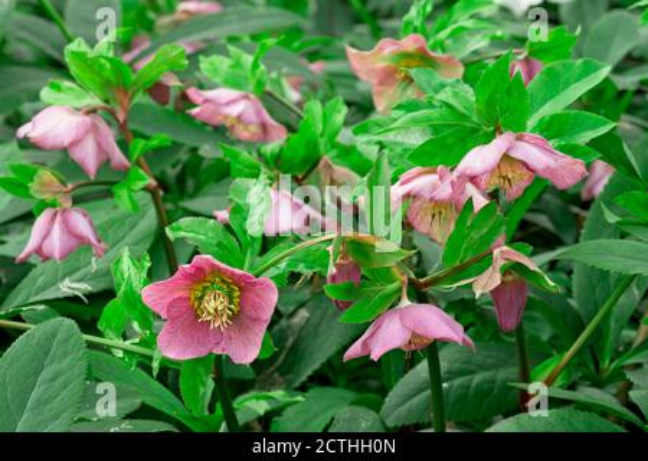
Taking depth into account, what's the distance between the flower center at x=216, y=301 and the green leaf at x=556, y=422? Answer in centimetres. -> 17.9
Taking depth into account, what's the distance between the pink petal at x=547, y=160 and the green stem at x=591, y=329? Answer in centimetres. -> 14.5
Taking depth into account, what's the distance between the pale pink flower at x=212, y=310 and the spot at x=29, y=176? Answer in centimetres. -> 17.3
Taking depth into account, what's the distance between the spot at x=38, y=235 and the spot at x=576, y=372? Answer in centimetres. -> 32.1
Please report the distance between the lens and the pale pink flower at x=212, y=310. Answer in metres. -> 0.835
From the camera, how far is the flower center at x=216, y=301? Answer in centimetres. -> 83.5
